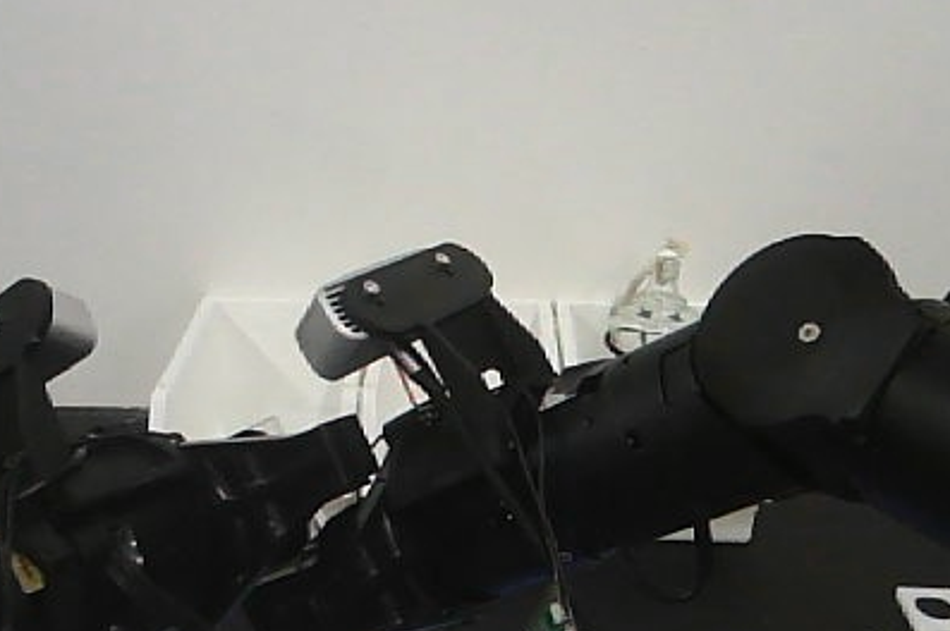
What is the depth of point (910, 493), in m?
0.283
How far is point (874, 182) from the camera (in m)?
1.008
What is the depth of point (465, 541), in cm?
37.7
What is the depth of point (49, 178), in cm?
101.2
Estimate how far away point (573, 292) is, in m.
1.045
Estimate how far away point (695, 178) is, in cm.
100.2
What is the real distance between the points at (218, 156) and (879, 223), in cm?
57.0
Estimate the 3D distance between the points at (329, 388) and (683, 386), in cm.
77.4
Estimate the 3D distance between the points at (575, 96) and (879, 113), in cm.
25.6
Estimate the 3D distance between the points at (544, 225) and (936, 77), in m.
0.347
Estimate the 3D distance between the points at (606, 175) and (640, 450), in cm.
69.3
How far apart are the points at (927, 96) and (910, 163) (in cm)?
5.7
